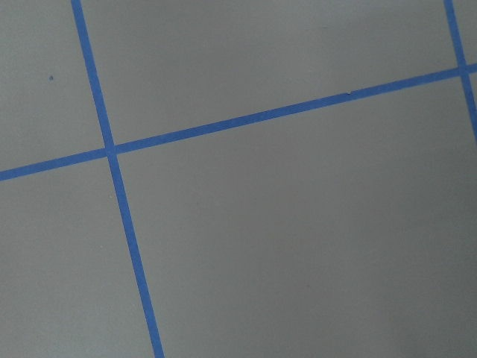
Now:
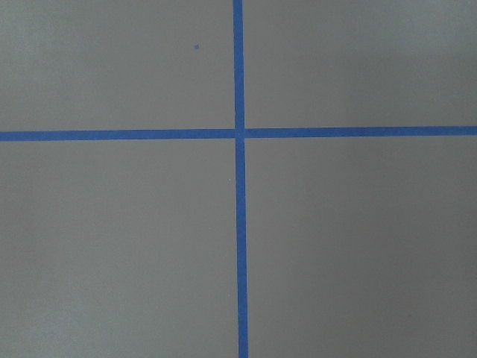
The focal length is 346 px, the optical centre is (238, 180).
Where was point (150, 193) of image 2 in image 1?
[37, 226]
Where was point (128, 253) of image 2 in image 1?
[30, 287]
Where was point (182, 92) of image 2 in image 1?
[46, 124]
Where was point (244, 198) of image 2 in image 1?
[128, 211]
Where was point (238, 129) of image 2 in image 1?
[108, 147]
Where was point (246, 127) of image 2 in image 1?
[115, 143]
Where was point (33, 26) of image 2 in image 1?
out of view
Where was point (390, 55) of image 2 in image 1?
[238, 46]
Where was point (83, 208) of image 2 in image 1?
out of view
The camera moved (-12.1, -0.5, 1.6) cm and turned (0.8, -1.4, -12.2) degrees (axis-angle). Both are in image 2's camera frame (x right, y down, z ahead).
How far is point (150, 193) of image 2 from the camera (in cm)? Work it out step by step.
Same point in image 1: (37, 226)
Lens distortion: small
Without the rotation = (37, 226) rotated by (-0.8, 1.4, 12.2) degrees = (42, 188)
Disparity in x = 42 - 150 = -108 px
Pixels from centre = 42 - 238 = -196 px
Depth = (focal length * move right - pixels from centre * move ahead) / disparity = (346 * (-12.1) - (-196) * 1.6) / (-108) = (-4186.6 - (-313.6)) / (-108) = -3873 / (-108) = 35.9 cm
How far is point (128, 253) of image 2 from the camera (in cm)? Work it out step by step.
Same point in image 1: (30, 287)
Lens distortion: small
Without the rotation = (30, 287) rotated by (-0.8, 1.4, 12.2) degrees = (23, 246)
Disparity in x = 23 - 128 = -105 px
Pixels from centre = 23 - 238 = -215 px
Depth = (focal length * move right - pixels from centre * move ahead) / disparity = (346 * (-12.1) - (-215) * 1.6) / (-105) = (-4186.6 - (-344)) / (-105) = -3842.6 / (-105) = 36.6 cm
